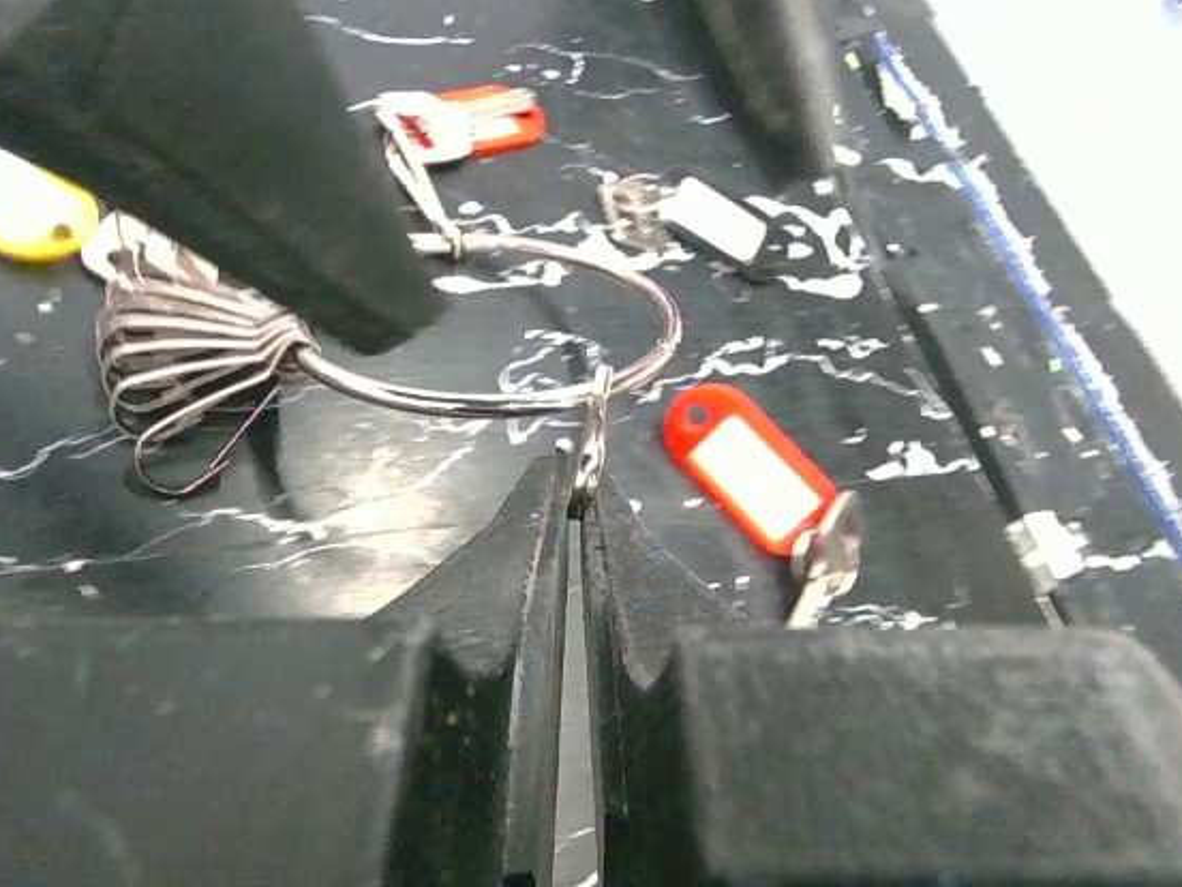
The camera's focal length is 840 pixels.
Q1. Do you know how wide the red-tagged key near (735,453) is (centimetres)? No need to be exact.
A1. Approx. 2 centimetres.

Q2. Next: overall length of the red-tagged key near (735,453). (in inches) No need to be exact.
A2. Approx. 2 inches.

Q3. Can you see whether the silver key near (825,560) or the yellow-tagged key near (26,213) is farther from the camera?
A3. The silver key.

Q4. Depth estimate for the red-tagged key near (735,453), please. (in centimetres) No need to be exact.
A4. Approx. 20 centimetres.

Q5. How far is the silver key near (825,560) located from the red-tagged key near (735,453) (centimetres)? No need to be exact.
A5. Approx. 3 centimetres.

